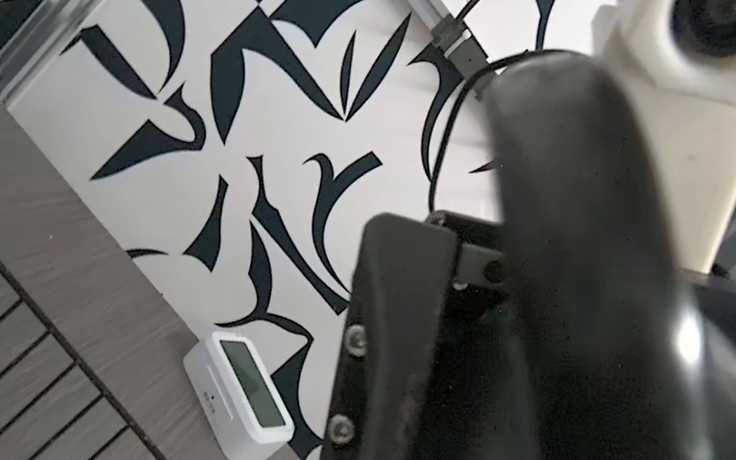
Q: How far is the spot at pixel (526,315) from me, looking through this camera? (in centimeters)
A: 6.4 centimeters.
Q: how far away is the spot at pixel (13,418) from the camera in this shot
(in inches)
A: 18.9 inches.
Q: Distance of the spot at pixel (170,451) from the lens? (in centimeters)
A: 61.6 centimeters.
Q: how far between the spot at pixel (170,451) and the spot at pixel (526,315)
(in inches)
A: 24.4 inches.
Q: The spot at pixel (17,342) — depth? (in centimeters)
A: 56.2 centimeters.
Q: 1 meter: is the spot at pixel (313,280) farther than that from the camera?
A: No.
